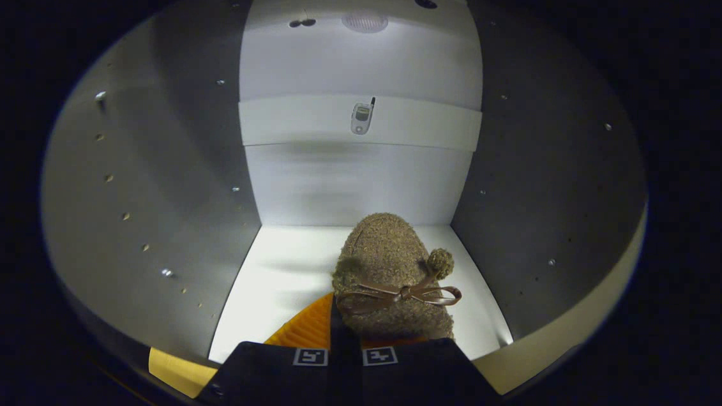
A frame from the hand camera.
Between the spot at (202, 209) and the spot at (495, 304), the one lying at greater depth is the spot at (495, 304).
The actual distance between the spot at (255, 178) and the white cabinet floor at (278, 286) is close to 18.2 cm.
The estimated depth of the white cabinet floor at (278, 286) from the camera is 22.4 cm.
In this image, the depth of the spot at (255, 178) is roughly 28.5 cm.
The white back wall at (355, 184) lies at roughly 30.3 cm from the camera.
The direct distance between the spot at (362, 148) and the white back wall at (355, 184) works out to 6.2 cm.
